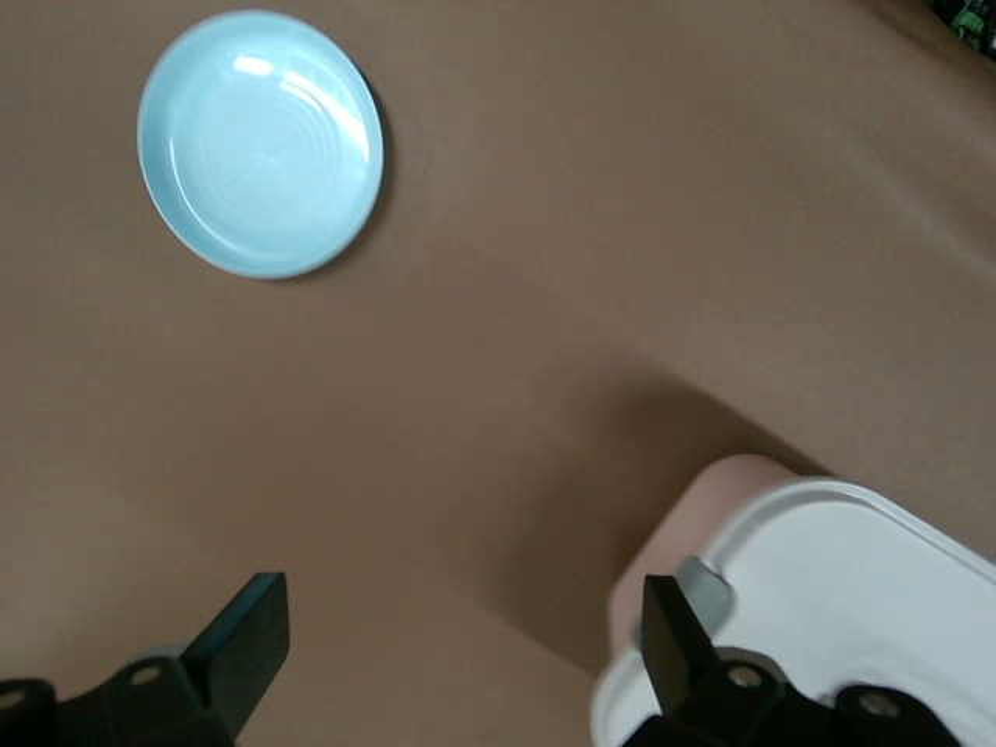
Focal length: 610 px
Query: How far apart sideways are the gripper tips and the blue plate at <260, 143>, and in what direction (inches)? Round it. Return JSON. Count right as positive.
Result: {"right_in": -7}
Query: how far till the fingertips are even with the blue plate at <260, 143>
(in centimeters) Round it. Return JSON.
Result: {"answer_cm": 31}
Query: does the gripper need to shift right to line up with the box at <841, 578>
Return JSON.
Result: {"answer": true}
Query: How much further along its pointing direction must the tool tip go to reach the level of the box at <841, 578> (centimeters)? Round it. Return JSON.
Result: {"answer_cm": 17}
